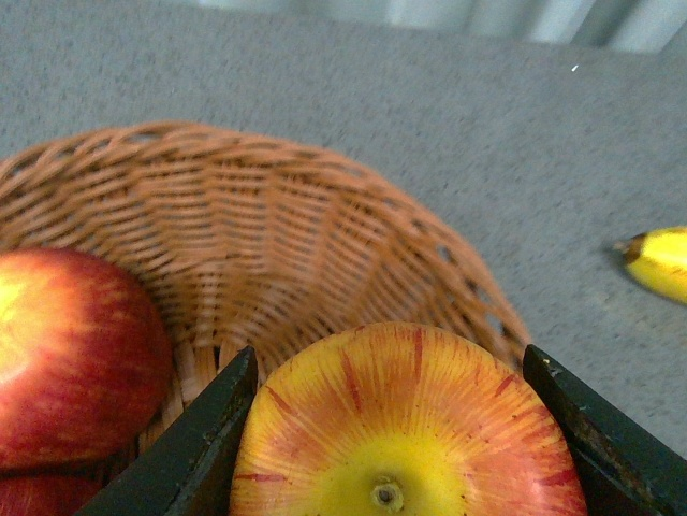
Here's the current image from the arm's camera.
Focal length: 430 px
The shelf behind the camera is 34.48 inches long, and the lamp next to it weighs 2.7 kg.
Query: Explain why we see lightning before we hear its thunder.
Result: Light travels through air much faster than sound does.
Query: Pick the farther one: the surface at 58,55 or the apple seen at 408,429. Tell me briefly.
Result: The surface at 58,55 lies farther out.
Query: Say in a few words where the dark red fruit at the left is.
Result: In the wicker basket
Query: Could you estimate how far the surface at 558,129 is from the camera? Answer in meters. Tell me briefly.
Result: It's 0.293 m away.
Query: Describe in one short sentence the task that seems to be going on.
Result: The gripper seems to be picking up a fruit from a basket or putting one into it.
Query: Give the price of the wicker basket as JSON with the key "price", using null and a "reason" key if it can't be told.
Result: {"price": null, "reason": "The photo doesn't show what the basket cost."}
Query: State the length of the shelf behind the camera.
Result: The shelf behind the camera is 34.48 inches long.
